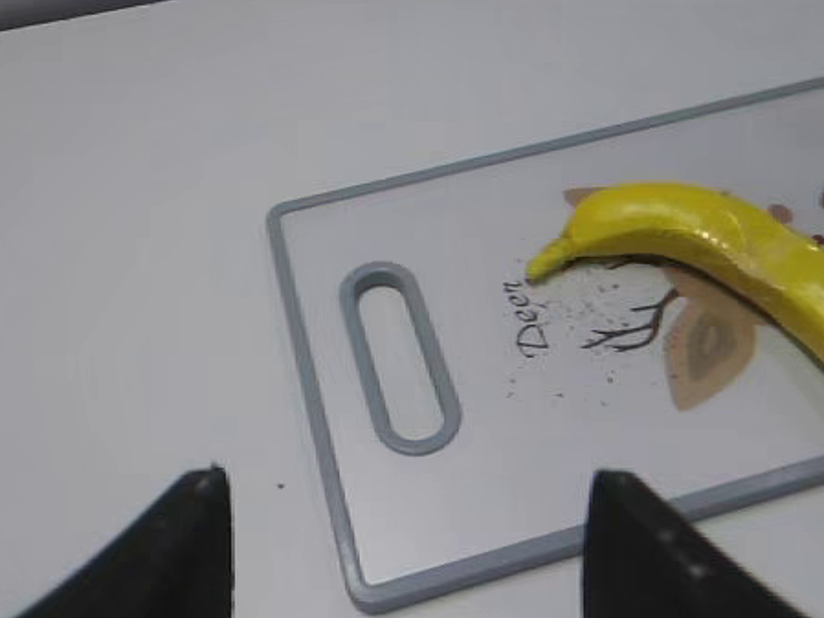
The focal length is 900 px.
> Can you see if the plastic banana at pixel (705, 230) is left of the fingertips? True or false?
false
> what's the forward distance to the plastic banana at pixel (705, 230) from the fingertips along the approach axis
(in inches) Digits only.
11.3
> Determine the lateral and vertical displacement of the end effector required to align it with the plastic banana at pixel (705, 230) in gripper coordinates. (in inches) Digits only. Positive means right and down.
[5.4, 1.6]
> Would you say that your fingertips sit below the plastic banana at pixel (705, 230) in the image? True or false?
true
